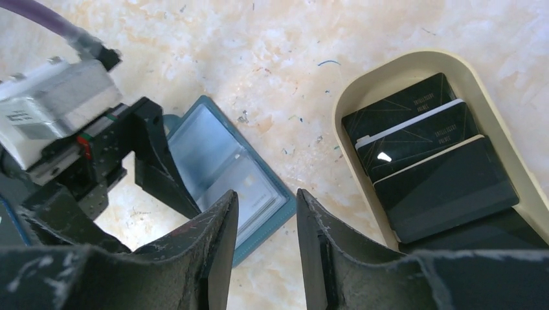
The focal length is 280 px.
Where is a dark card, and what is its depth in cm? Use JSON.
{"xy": [447, 128], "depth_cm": 20.9}
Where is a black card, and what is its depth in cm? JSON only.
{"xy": [452, 188], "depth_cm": 20.7}
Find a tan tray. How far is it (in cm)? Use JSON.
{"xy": [412, 67], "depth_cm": 22.1}
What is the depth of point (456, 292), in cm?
3.1
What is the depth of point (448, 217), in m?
0.21
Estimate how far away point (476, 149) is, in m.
0.20
